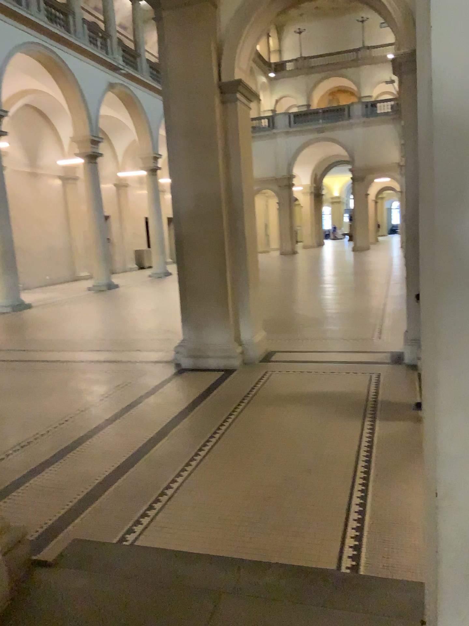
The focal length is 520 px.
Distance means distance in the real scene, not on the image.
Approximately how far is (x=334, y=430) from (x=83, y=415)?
2244mm

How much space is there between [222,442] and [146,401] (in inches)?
53.7

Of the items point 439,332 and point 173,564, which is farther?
point 173,564

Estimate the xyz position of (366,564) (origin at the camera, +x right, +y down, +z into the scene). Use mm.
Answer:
(597, 1161, 2332)

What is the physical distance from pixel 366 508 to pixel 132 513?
1.29 m

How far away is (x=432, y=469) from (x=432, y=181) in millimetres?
655

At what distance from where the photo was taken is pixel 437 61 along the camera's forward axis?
38.7 inches

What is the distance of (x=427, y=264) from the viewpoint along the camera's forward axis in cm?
129

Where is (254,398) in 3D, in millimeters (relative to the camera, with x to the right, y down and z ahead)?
(189, 848, 4766)

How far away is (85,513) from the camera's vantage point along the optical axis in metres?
2.94

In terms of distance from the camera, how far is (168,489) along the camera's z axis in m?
3.16

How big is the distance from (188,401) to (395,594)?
2.97m

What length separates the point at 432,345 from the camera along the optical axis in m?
1.20

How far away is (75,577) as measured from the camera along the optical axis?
95.2 inches

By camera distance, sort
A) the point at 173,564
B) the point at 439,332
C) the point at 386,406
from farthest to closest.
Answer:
the point at 386,406
the point at 173,564
the point at 439,332

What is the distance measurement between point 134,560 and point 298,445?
1.50m

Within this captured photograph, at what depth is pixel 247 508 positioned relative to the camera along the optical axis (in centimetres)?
288

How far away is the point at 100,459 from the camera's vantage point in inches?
144

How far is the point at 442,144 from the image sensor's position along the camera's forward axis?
39.3 inches

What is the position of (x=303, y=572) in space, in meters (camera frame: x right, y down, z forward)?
(0.31, 1.19, 2.33)

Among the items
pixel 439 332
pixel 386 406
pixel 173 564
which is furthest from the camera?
pixel 386 406

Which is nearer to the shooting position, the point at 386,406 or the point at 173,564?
the point at 173,564
